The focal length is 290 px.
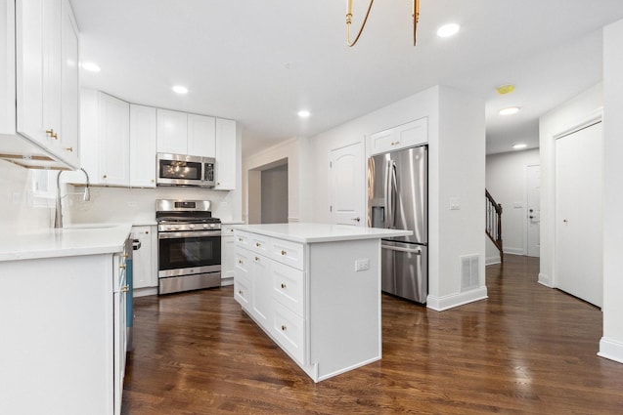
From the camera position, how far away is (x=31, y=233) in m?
1.78

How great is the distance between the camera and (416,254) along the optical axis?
3371 millimetres

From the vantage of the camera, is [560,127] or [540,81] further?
[560,127]

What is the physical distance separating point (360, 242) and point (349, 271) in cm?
22

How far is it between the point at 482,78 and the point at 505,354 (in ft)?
8.66

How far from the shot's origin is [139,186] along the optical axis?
3821mm

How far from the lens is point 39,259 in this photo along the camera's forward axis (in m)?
1.15

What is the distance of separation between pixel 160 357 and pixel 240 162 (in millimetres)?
3124

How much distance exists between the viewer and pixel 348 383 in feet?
5.93

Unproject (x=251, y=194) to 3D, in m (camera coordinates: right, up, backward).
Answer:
(-1.74, 0.37, -8.39)

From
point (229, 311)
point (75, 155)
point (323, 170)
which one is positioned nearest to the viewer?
point (75, 155)

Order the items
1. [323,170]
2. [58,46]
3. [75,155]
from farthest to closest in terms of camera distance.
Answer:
[323,170]
[75,155]
[58,46]

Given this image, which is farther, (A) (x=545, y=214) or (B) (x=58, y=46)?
(A) (x=545, y=214)

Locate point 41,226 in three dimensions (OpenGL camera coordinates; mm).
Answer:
(-1934, -133, -2068)

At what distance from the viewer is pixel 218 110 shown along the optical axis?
4.02 meters

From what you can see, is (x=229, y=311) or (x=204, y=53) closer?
(x=204, y=53)

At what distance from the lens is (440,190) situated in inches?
126

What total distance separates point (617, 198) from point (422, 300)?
190 cm

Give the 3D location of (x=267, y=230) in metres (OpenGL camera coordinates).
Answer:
(-0.36, -0.19, -2.39)

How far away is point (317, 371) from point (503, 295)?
120 inches

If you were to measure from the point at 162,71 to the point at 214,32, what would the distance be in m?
0.96

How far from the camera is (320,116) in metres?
4.37

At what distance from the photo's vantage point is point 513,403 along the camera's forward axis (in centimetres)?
162
